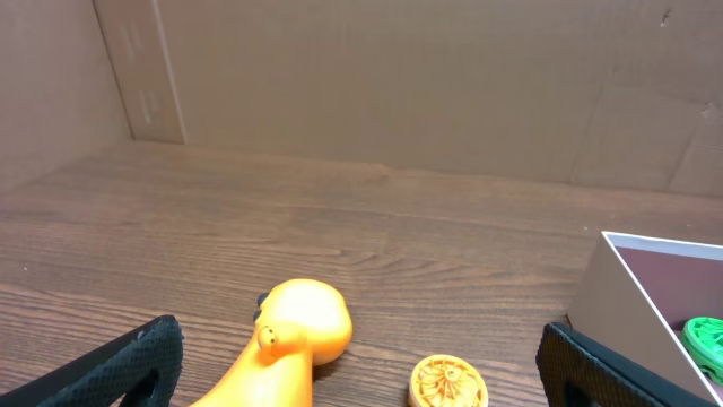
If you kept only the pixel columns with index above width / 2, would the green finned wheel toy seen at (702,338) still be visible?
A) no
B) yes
B

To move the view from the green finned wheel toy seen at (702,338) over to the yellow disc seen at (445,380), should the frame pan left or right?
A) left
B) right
A

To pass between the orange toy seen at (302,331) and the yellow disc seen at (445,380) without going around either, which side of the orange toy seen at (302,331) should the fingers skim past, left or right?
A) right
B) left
A

